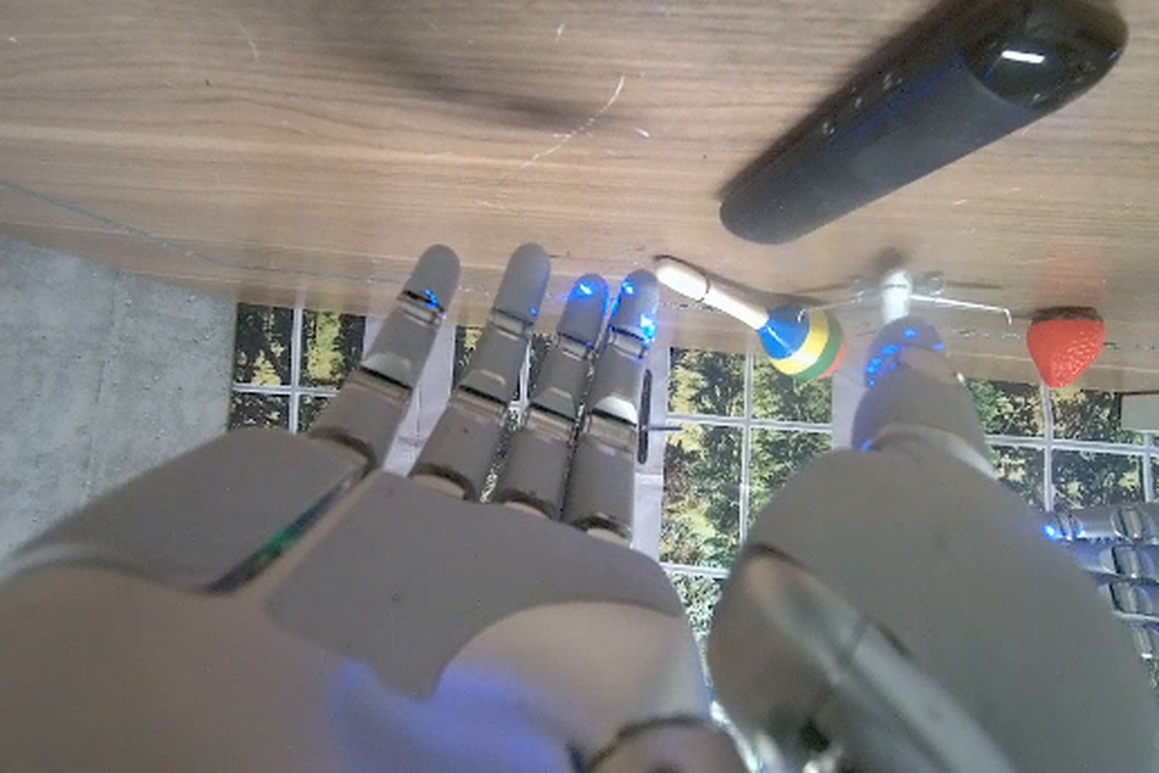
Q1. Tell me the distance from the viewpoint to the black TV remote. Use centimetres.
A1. ~11.5 cm.

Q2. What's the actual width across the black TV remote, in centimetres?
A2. ~3.4 cm.

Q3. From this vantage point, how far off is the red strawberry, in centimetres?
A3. ~33.5 cm.

